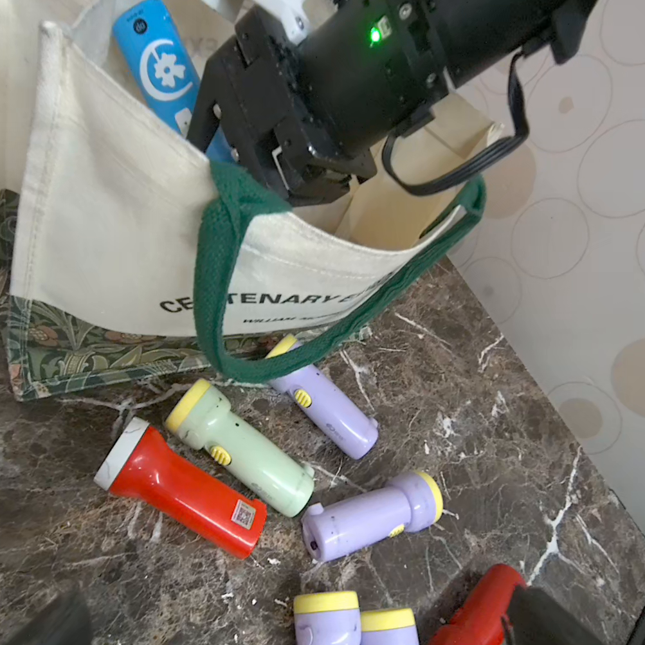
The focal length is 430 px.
If a line-scan sensor read this frame column by column starting from the left edge, which would it capture first, the red flashlight @ x=143, y=471 or the lilac flashlight @ x=375, y=516? The red flashlight
Relative to the pale green flashlight @ x=203, y=422, is steering to the left a move toward or away from it? Toward
Moving from the pale green flashlight @ x=203, y=422 to the lilac flashlight @ x=375, y=516, does the horizontal pixel coordinate increase? Yes
